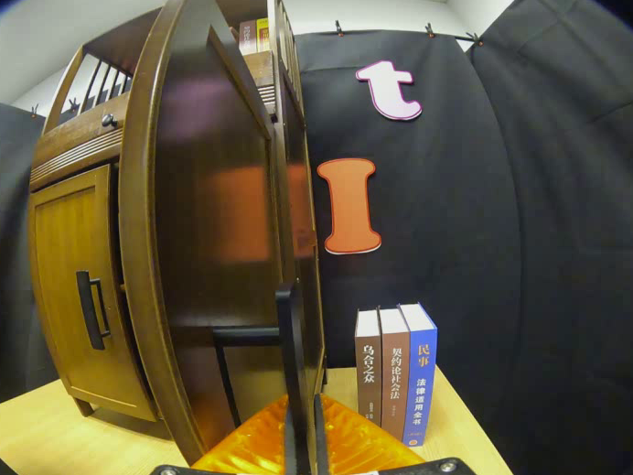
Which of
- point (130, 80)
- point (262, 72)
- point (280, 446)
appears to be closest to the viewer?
point (280, 446)

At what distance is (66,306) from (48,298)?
6.5 cm

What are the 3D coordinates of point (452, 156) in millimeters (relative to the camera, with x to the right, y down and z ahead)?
(446, -306, 857)

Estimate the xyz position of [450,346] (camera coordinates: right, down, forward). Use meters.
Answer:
(0.451, 0.395, 0.833)

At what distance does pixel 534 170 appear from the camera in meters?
0.737

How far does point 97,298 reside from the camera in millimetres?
383

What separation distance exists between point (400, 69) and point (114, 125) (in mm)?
955

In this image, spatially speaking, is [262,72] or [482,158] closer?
[262,72]

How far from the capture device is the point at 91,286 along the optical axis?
0.379 m

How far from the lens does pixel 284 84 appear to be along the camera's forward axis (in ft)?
1.401

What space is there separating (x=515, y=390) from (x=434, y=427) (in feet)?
2.046

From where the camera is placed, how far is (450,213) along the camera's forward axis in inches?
33.60

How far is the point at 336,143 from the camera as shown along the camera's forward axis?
890 millimetres

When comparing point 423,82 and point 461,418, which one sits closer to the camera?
point 461,418

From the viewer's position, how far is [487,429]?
780 mm

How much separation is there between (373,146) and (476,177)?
0.355 metres

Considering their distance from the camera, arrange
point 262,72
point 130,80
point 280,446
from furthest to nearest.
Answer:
point 130,80
point 262,72
point 280,446

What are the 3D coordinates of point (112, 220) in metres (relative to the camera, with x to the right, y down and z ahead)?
(-0.332, -0.040, 0.394)

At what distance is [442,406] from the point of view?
20.02 inches

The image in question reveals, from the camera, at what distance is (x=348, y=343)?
876mm

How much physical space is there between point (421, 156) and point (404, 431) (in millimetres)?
846

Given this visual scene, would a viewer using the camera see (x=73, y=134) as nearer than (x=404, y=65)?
Yes

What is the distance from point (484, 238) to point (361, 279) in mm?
431
